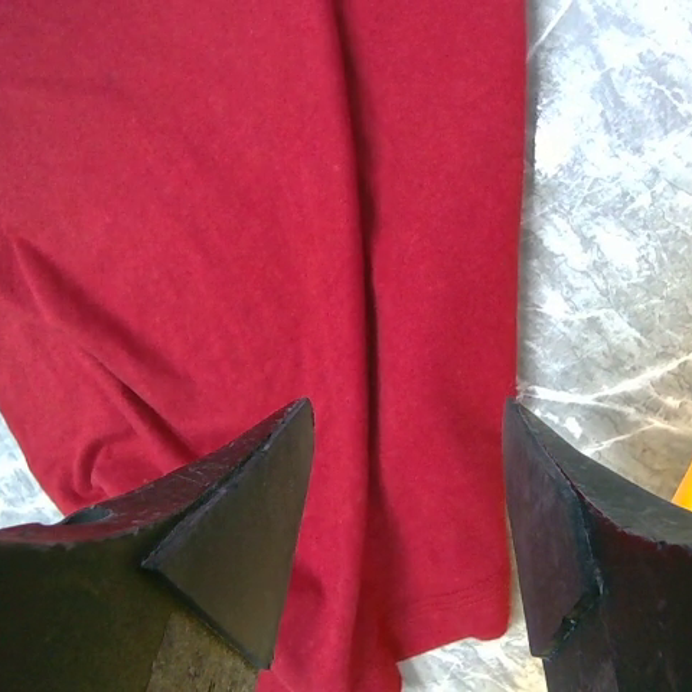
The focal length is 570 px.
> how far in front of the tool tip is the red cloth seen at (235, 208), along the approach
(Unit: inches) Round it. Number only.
6
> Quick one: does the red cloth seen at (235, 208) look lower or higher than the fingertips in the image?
higher
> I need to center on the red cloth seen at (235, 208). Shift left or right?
left
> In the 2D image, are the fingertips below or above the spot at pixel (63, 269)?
below
